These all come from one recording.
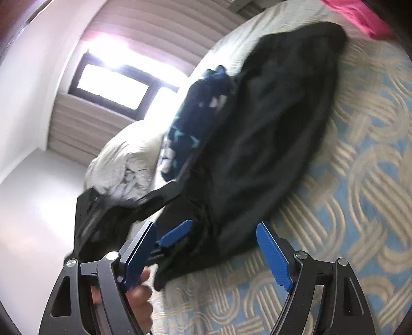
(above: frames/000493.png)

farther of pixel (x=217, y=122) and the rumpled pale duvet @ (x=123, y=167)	The rumpled pale duvet @ (x=123, y=167).
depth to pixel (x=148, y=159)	30.3 inches.
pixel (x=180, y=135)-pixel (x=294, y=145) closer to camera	Pixel (x=294, y=145).
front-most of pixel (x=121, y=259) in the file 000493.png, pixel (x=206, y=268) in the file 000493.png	Pixel (x=121, y=259) in the file 000493.png.
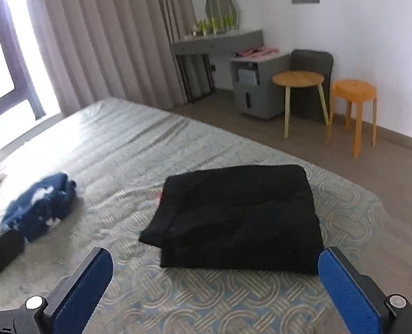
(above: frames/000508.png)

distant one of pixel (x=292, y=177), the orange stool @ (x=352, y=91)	The orange stool @ (x=352, y=91).
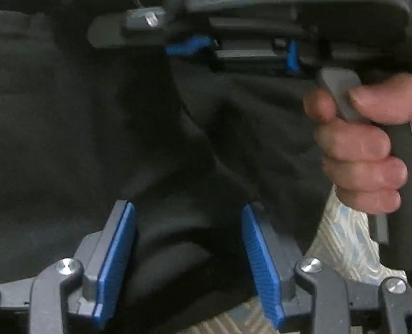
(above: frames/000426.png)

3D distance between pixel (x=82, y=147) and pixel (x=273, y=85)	6.7 inches.
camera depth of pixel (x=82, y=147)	5.4 inches.
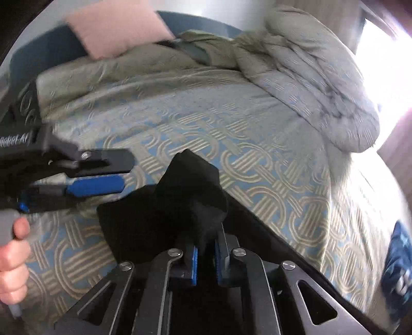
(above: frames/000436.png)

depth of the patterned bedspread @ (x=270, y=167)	8.8 inches.
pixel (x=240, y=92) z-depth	16.0 inches.
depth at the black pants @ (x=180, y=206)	4.4 inches.
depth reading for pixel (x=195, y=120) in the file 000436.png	10.4 inches.
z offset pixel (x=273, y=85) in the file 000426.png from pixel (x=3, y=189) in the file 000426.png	5.4 inches.
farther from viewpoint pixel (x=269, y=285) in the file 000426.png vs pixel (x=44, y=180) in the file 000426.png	Pixel (x=44, y=180) in the file 000426.png.
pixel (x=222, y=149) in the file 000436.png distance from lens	8.9 inches.
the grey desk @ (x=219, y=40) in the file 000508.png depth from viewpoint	79.3 inches.
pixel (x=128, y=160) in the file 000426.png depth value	5.8 inches.
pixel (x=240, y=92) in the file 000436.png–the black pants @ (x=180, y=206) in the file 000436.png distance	16.6 inches.
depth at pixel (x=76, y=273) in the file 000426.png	2.8 inches.
